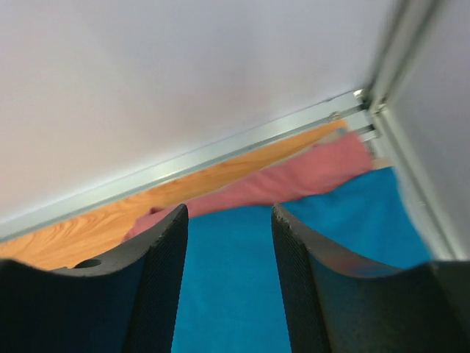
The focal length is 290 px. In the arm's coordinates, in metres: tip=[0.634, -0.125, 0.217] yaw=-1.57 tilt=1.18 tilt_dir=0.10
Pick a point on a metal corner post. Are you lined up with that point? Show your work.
Metal corner post: pixel (382, 66)
Going straight down, the gripper lands at: (258, 234)
Gap right in the image ~ 0.134 m
Gap up in the image ~ 0.176 m
Image right, in the arm's axes = (cos(yaw), sin(yaw)) = (cos(-1.57), sin(-1.57)) = (0.001, -1.000)
Image up, in the arm's axes = (-sin(yaw), cos(yaw)) = (1.000, 0.001)
Move = gap right * image right + gap up * image up = 0.134 * (0.001, -1.000) + 0.176 * (1.000, 0.001) = (0.176, -0.134) m
New position = tip + move = (0.634, -0.125) + (0.176, -0.134) = (0.810, -0.259) m
Distance to move = sqrt(0.176**2 + (-0.134)**2) = 0.221 m
Lined up (within 0.02 m)? 0.221 >= 0.02, so no
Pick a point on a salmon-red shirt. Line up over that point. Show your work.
Salmon-red shirt: pixel (294, 180)
Going straight down, the gripper lands at: (258, 234)
Gap right in the image ~ 0.033 m
Gap up in the image ~ 0.049 m
Image right, in the arm's axes = (cos(yaw), sin(yaw)) = (cos(-1.57), sin(-1.57)) = (0.001, -1.000)
Image up, in the arm's axes = (-sin(yaw), cos(yaw)) = (1.000, 0.001)
Move = gap right * image right + gap up * image up = 0.033 * (0.001, -1.000) + 0.049 * (1.000, 0.001) = (0.049, -0.033) m
New position = tip + move = (0.634, -0.125) + (0.049, -0.033) = (0.683, -0.158) m
Distance to move = sqrt(0.049**2 + (-0.033)**2) = 0.059 m
Already lined up (within 0.02 m)? 0.059 >= 0.02, so no
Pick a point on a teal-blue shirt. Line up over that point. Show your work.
Teal-blue shirt: pixel (235, 295)
Going straight down, the gripper lands at: (258, 234)
Gap right in the image ~ -0.021 m
Gap up in the image ~ -0.050 m
Image right, in the arm's axes = (cos(yaw), sin(yaw)) = (cos(-1.57), sin(-1.57)) = (0.001, -1.000)
Image up, in the arm's axes = (-sin(yaw), cos(yaw)) = (1.000, 0.001)
Move = gap right * image right + gap up * image up = -0.021 * (0.001, -1.000) + (-0.050) * (1.000, 0.001) = (-0.050, 0.021) m
New position = tip + move = (0.634, -0.125) + (-0.050, 0.021) = (0.584, -0.104) m
Distance to move = sqrt((-0.050)**2 + 0.021**2) = 0.054 m
Already lined up (within 0.02 m)? 0.054 >= 0.02, so no
